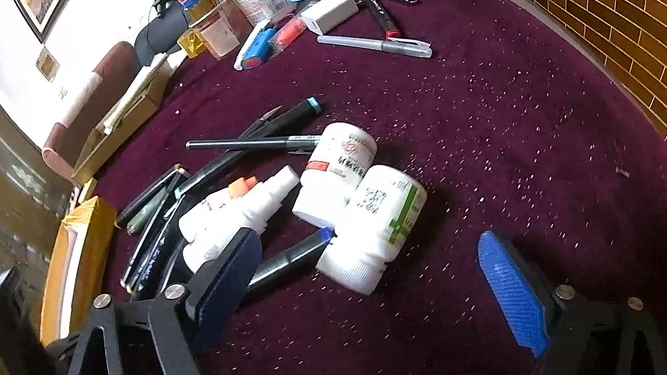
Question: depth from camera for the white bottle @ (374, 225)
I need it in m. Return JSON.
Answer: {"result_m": 0.124}

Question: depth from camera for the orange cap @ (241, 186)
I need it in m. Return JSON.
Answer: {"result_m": 0.191}

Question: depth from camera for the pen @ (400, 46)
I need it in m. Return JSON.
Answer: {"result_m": 0.234}

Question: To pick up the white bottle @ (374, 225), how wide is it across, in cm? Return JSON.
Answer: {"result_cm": 3.2}

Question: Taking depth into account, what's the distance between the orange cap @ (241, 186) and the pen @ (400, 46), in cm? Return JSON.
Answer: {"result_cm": 17.0}

